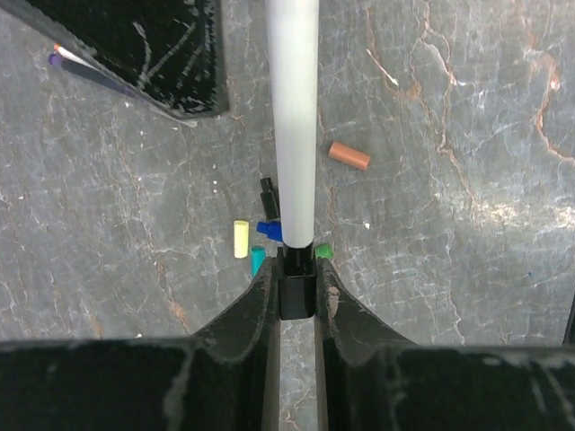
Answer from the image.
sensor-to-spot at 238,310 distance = 9.4 cm
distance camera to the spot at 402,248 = 30.7 cm
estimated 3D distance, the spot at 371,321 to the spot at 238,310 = 3.2 cm
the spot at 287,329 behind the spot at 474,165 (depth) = 7.4 cm
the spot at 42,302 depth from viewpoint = 41.7 cm
